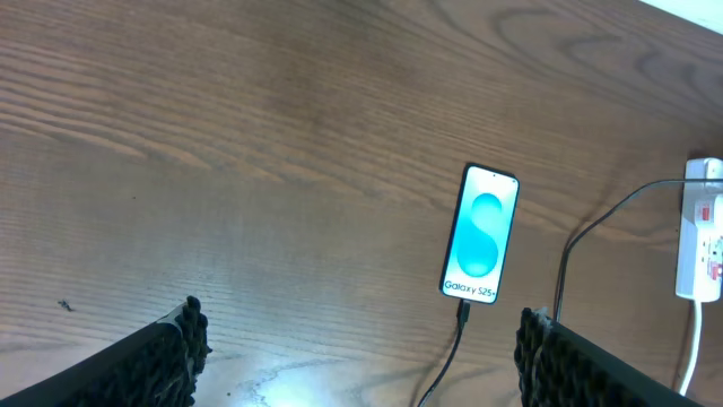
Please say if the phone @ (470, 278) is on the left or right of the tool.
right
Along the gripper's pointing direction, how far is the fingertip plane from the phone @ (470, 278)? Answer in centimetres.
28.4 centimetres
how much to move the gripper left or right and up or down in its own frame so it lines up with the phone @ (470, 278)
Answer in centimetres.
12.6 centimetres right / 20.0 centimetres down
